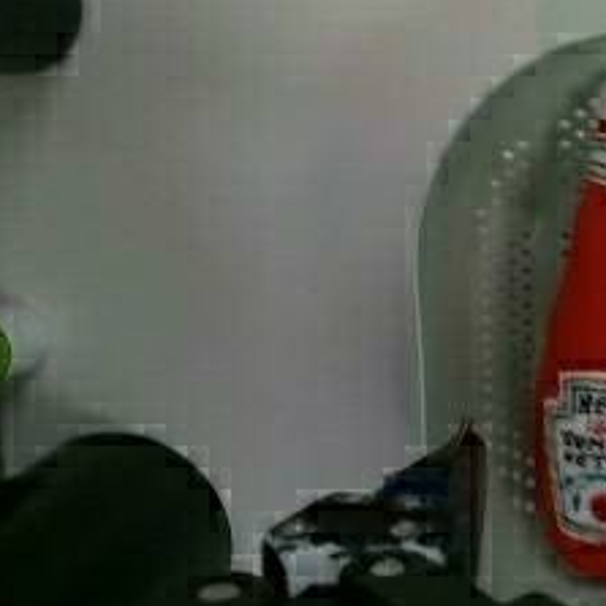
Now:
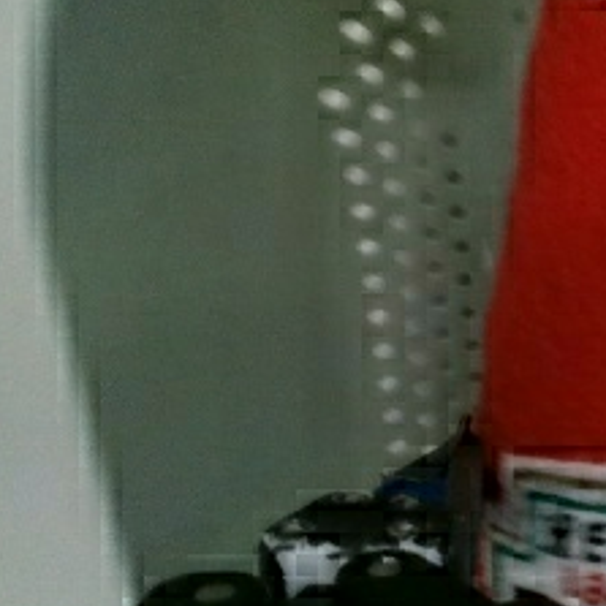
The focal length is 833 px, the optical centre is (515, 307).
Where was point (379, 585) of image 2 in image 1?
on the gripper
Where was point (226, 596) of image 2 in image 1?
on the gripper
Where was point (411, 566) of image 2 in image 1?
on the gripper
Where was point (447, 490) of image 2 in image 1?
on the gripper
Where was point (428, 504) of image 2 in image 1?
on the gripper
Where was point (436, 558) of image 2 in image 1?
on the gripper
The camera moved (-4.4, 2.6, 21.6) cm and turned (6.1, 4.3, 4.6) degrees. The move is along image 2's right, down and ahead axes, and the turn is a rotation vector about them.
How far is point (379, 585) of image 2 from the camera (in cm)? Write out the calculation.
In image 1: it moves with the camera, so can't triangulate
Depth by eye ≈ 9.6 cm
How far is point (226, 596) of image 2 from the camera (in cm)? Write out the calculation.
In image 1: it moves with the camera, so can't triangulate
Depth by eye ≈ 9.2 cm
